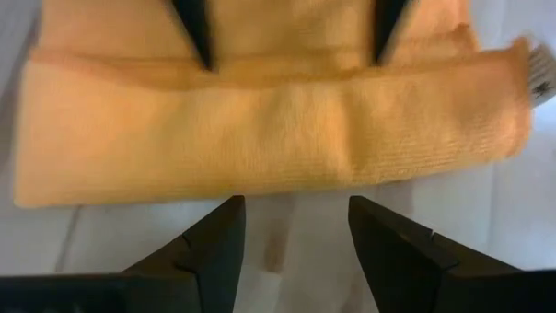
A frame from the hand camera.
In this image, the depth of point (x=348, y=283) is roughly 13.3 centimeters.
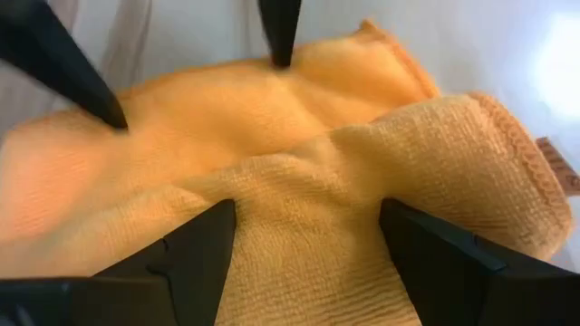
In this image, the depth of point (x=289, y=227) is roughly 10.6 centimeters.
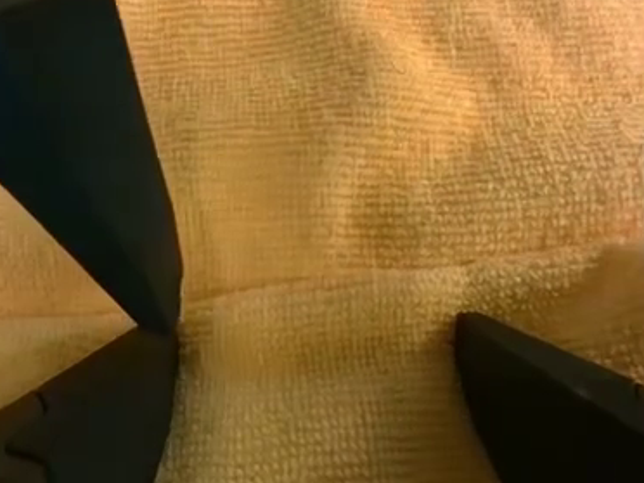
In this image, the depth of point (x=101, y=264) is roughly 7.5 centimeters.
